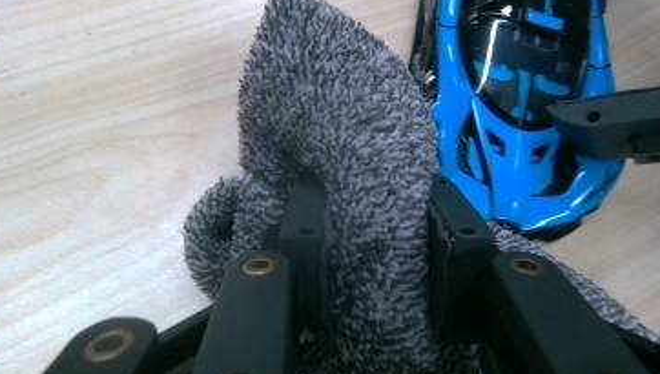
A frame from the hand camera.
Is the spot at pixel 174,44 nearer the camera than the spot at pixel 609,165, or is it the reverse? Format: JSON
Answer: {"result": "spot at pixel 609,165"}
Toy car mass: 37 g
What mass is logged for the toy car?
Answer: The toy car's mass is logged as 37 g.
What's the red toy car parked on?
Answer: The car is actually blue, and it's on a light wood-look surface.
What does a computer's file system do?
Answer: It organizes how files are stored, named and found on a storage device.
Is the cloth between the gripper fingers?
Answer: Yes, it's between them.
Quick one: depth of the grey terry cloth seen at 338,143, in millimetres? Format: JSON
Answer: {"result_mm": 74}
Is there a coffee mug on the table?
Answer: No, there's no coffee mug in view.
